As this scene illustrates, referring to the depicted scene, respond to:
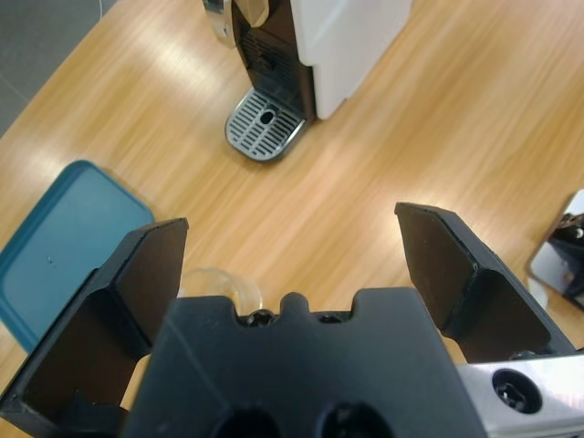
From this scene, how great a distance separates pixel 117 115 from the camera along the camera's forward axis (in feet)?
1.258

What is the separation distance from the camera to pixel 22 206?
379 millimetres

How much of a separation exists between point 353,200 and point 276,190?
9.4cm

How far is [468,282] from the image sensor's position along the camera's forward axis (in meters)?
0.078

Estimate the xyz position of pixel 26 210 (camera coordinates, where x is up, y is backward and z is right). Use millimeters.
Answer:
(37, -377, -386)

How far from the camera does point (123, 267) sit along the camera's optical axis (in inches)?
3.15

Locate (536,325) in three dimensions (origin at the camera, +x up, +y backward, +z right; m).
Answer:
(-0.021, -0.063, 0.056)

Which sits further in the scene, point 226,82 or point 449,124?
point 226,82

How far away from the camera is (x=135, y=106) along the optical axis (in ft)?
1.253

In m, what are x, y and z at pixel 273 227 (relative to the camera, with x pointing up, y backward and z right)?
(0.011, -0.327, -0.030)

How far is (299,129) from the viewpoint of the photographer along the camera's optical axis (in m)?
0.319

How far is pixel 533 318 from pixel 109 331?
11.1 cm

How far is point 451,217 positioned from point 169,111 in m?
0.398

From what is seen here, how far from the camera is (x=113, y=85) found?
15.48 inches

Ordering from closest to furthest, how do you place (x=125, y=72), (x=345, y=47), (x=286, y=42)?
(x=286, y=42), (x=345, y=47), (x=125, y=72)

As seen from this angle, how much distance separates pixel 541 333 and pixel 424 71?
1.213ft

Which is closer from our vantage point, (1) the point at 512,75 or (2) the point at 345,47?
(2) the point at 345,47

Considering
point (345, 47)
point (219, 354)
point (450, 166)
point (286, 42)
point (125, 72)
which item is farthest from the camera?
point (125, 72)

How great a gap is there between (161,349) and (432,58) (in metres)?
0.423

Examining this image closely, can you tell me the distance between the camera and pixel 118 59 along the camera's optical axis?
0.400 metres

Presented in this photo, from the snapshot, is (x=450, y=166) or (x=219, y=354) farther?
(x=450, y=166)

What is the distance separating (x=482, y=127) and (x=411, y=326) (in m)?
0.356

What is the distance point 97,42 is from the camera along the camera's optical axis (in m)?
0.412
